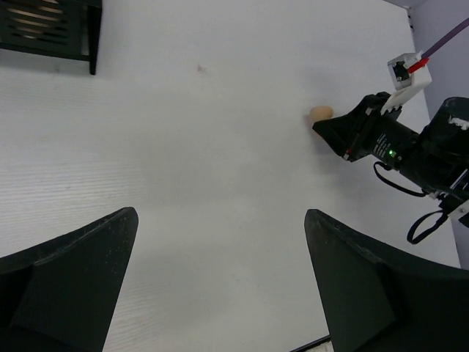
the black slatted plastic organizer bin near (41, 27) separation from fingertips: 11.0 in.
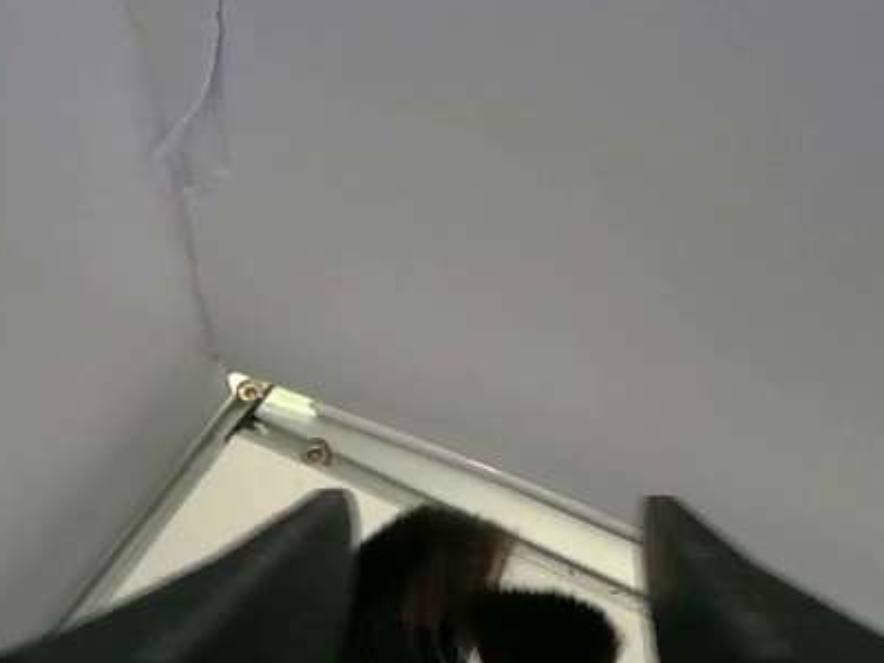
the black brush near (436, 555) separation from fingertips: 0.7 in.
